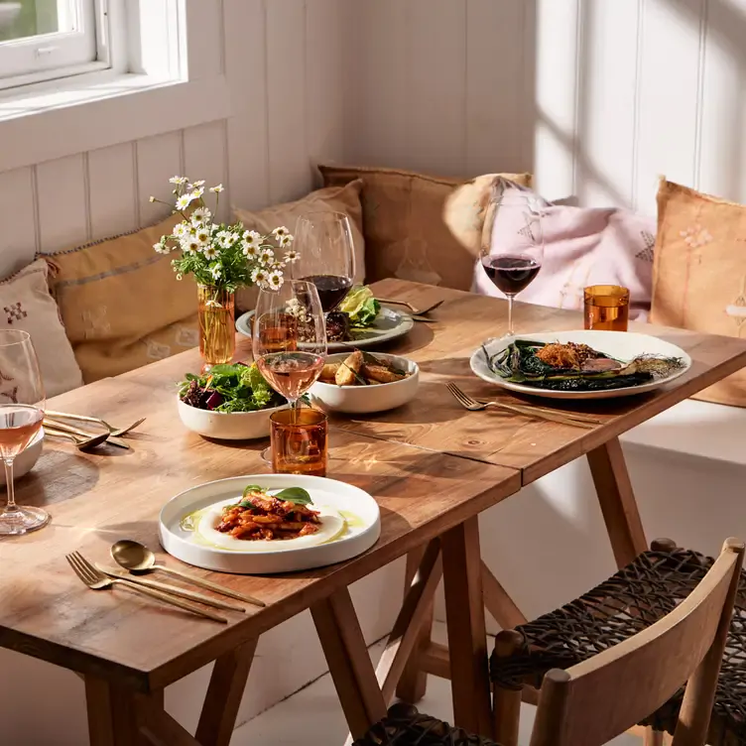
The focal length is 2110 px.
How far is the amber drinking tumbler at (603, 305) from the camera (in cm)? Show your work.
Edge pixels: (607, 284), (607, 330)
Physical size across the line of sight ~ 8.5 cm
Size in pixels = 330 - 284 = 46 px
Depth = focal length * physical size / size in pixels = 2110 * 8.5 / 46 = 389.9 cm
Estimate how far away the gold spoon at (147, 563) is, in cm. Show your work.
Edge pixels: (119, 540), (259, 606)
Physical size across the line of sight ~ 18.0 cm
Size in pixels = sqrt((259 - 119)**2 + (606 - 540)**2) = 155 px
Depth = focal length * physical size / size in pixels = 2110 * 18.0 / 155 = 245.0 cm
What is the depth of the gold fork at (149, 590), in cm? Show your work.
Edge pixels: (66, 555), (223, 623)
Physical size across the line of sight ~ 19.3 cm
Size in pixels = sqrt((223 - 66)**2 + (623 - 555)**2) = 171 px
Depth = focal length * physical size / size in pixels = 2110 * 19.3 / 171 = 238.1 cm
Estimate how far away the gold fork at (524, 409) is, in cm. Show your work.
Edge pixels: (446, 385), (601, 424)
Physical size across the line of sight ~ 25.0 cm
Size in pixels = sqrt((601 - 446)**2 + (424 - 385)**2) = 160 px
Depth = focal length * physical size / size in pixels = 2110 * 25.0 / 160 = 329.7 cm
